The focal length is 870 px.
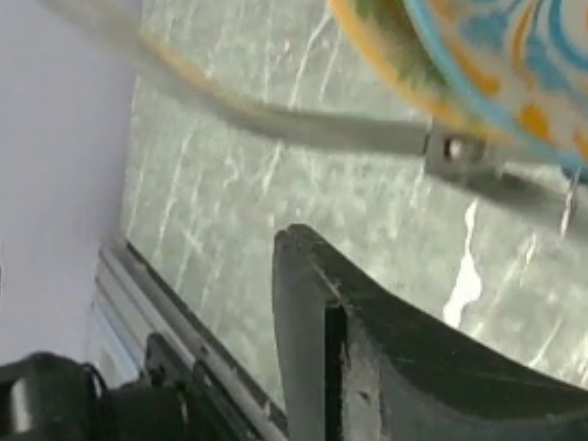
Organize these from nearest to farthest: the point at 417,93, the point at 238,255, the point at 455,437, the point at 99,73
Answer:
the point at 455,437
the point at 417,93
the point at 238,255
the point at 99,73

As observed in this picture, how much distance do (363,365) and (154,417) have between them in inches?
21.55

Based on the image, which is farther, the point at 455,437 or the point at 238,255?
the point at 238,255

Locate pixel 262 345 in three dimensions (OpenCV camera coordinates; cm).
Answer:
(-2.1, 7.7, 55.4)

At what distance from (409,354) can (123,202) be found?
0.759 m

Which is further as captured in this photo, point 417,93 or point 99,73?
point 99,73

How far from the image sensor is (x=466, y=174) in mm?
380

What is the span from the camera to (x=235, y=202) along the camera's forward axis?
592 mm

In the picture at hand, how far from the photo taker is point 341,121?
0.263m

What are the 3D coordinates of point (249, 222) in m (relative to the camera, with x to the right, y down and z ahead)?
(-0.031, 0.001, 0.573)

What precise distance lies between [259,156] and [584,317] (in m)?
0.276

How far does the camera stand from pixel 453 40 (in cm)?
18.2

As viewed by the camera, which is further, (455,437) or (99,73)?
(99,73)

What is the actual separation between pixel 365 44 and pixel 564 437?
16.9 centimetres

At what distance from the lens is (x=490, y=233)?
367 millimetres

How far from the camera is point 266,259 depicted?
552 millimetres

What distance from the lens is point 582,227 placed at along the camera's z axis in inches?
12.79

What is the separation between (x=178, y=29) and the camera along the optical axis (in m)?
0.700

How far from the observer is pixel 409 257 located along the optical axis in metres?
0.416

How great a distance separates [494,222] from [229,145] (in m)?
0.277

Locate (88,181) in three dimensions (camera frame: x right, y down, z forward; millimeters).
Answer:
(-206, -39, 851)

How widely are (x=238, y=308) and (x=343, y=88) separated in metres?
0.186

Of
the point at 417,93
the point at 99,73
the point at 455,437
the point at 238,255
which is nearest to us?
the point at 455,437
